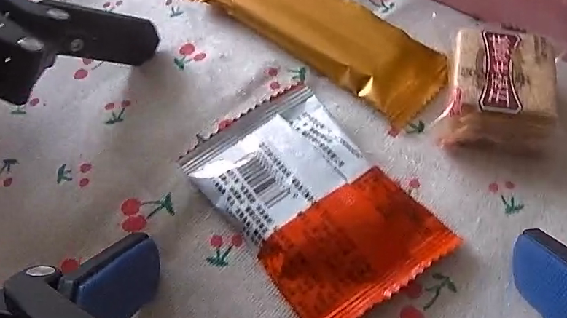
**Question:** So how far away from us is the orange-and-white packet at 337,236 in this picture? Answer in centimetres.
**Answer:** 14.2 cm

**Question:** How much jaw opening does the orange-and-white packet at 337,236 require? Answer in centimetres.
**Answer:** 4.1 cm

